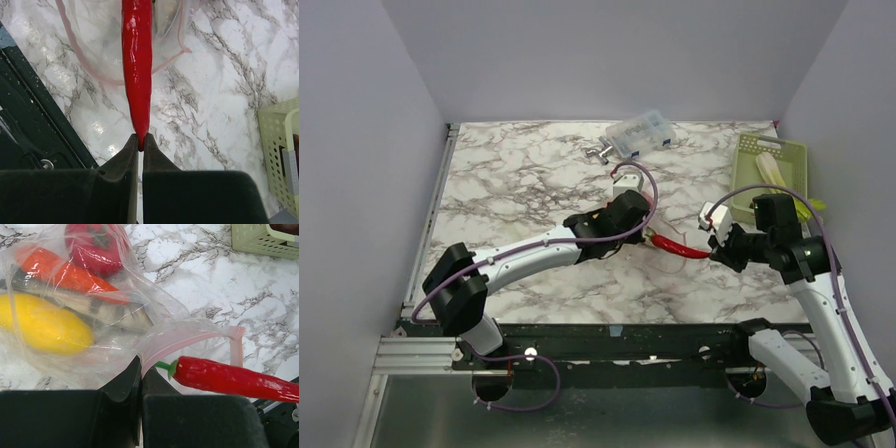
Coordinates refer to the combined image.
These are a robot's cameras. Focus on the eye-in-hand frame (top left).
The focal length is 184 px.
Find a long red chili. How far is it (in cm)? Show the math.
Pixel: (136, 61)
Endpoints: (123, 75), (151, 75)
Apparent span = 151 - 123 = 28 px
True span ≈ 2.4 cm
Distance = focal length × true span / apparent span = 184 × 2.4 / 28 = 15.8 cm
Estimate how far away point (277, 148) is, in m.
0.326
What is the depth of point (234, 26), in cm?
33.2
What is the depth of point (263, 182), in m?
0.384
